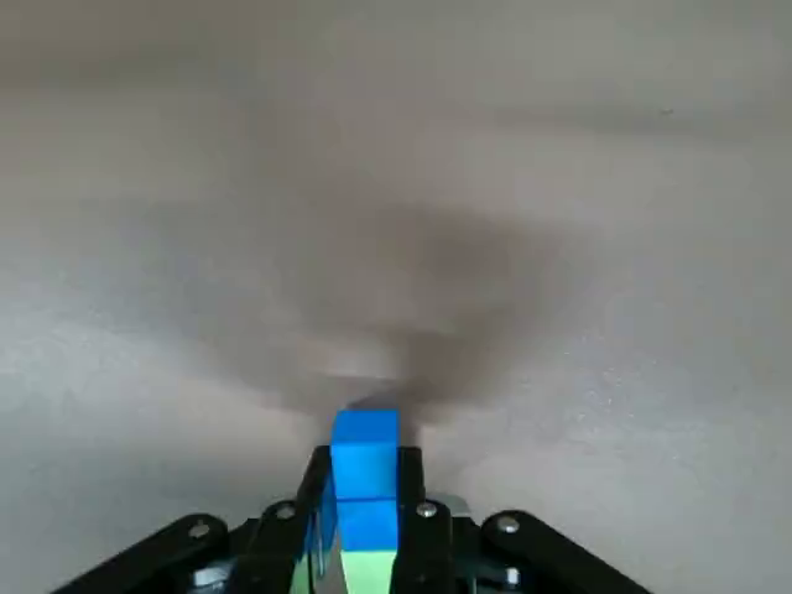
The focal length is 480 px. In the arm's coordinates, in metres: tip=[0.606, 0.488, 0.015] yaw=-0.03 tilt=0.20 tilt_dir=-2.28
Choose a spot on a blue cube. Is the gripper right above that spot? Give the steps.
Blue cube: pixel (365, 464)
Spot straight below the gripper: (371, 466)
Offset right in the picture ≈ 0.002 m
Offset up in the picture ≈ 0.012 m
Picture right, in the arm's axes = (cos(yaw), sin(yaw)) = (cos(-0.03), sin(-0.03)) = (1.000, -0.030)
Picture up, in the arm's axes = (-sin(yaw), cos(yaw)) = (0.030, 1.000)
Move = offset right × picture right + offset up × picture up = 0.002 × (1.000, -0.030) + 0.012 × (0.030, 1.000) = (0.002, 0.012) m
Target = tip + move = (0.606, 0.488) + (0.002, 0.012) = (0.608, 0.500) m
Length of the move = √(0.002² + 0.012²) = 0.012 m
Lined up (within 0.02 m)? 0.012 < 0.02, so yes
